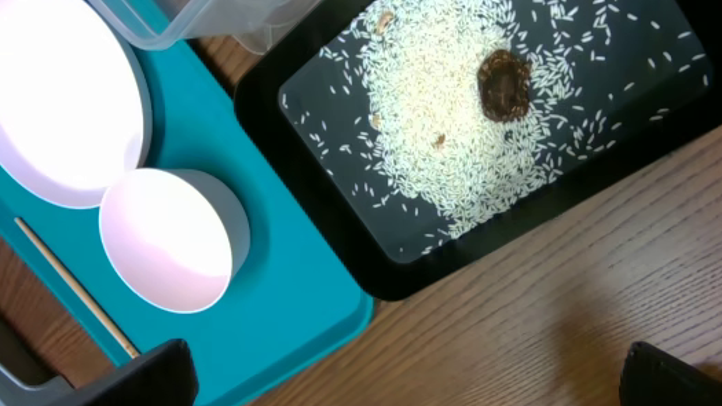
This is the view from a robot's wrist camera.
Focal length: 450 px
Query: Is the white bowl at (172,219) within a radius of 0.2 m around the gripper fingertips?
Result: No
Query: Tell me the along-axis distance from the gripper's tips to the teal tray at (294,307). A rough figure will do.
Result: Around 24 cm
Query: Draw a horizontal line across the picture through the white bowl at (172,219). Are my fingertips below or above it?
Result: Below
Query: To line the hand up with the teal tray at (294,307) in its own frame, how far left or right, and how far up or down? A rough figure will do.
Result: Left by 10 cm, down by 18 cm
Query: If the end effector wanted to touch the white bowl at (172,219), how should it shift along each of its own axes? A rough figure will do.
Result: Left by 20 cm, down by 10 cm, forward by 27 cm
